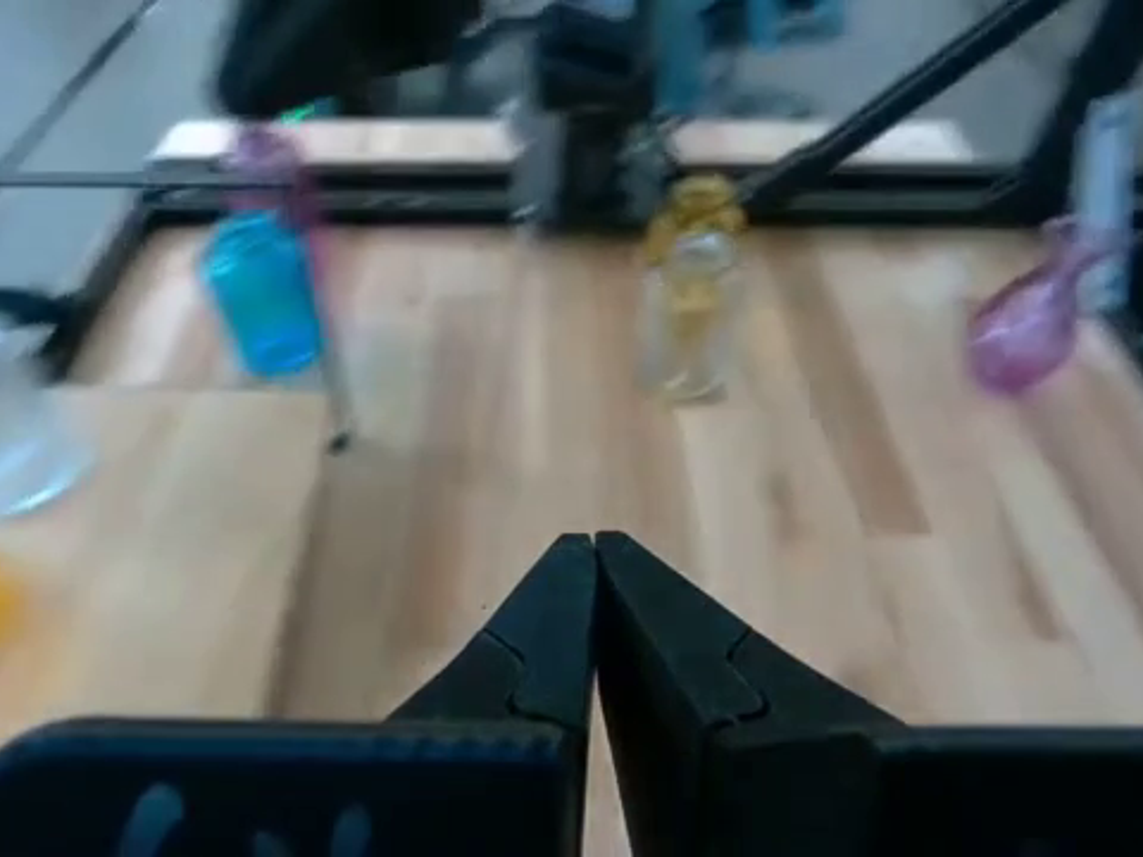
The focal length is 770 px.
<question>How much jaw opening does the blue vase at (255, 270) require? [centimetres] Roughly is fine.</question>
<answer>6 centimetres.</answer>
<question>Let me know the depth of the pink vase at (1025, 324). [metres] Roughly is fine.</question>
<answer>0.47 metres.</answer>
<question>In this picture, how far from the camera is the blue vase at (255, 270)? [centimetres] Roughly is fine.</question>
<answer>47 centimetres.</answer>
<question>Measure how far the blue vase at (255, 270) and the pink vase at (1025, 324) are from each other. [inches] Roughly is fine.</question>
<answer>19 inches.</answer>
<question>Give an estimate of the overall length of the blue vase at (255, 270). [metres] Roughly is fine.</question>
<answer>0.10 metres.</answer>
